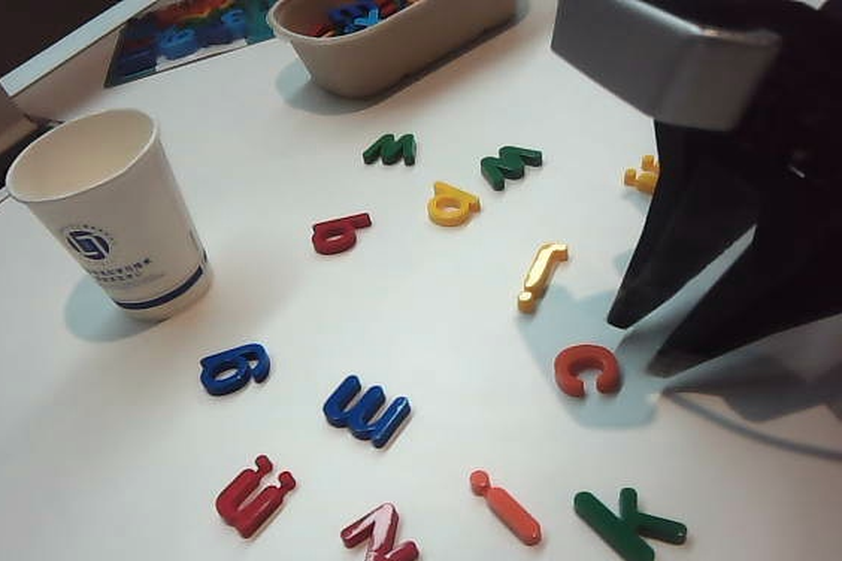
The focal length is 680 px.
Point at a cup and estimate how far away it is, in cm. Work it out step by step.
Pixel: (147, 264)
Edges: (74, 259), (169, 168)
Apparent span = √((169 - 74)² + (259 - 168)²) = 132 px
Actual span ≈ 6.1 cm
Depth = focal length · actual span / apparent span = 680 · 6.1 / 132 = 31.4 cm
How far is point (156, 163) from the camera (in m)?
0.30
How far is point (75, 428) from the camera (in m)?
0.32
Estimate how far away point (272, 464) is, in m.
0.27
